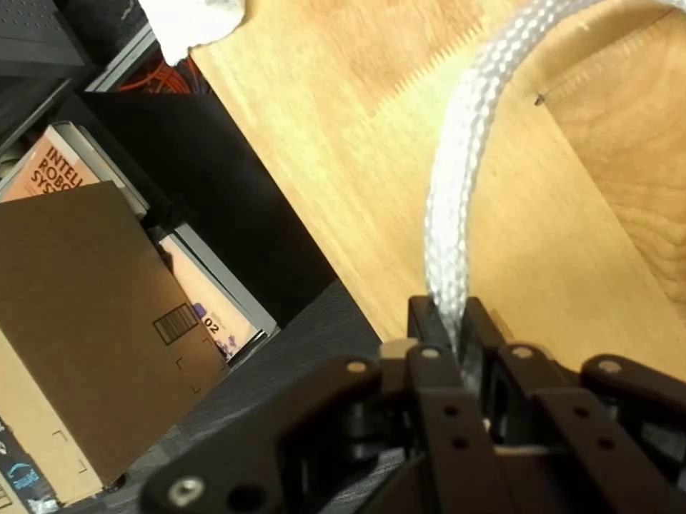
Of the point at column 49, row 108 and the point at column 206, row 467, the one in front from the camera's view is the point at column 206, row 467.
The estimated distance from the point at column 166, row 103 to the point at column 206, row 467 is 1017 mm.
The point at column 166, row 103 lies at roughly 997 mm from the camera.
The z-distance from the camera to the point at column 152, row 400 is 659 mm.
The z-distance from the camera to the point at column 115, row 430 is 604 mm.
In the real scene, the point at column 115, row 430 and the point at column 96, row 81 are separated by 899 mm, point to point.
